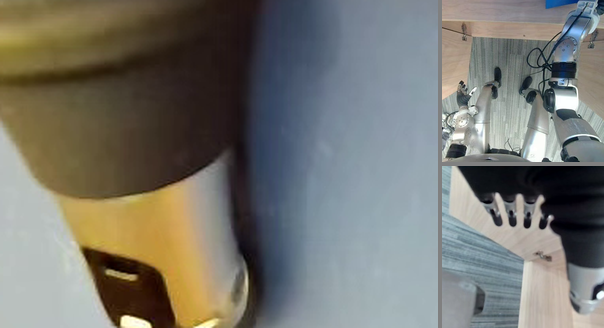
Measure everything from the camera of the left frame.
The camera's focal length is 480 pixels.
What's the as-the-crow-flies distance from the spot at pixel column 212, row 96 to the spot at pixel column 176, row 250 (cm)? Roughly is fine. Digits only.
3
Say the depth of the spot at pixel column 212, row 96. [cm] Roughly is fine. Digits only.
8
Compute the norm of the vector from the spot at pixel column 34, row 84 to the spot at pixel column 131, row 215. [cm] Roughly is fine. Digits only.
3
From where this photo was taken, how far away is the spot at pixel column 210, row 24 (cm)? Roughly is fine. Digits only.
7
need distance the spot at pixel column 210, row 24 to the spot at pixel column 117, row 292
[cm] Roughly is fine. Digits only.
6
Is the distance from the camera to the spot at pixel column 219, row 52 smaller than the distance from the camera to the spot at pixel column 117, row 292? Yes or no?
yes
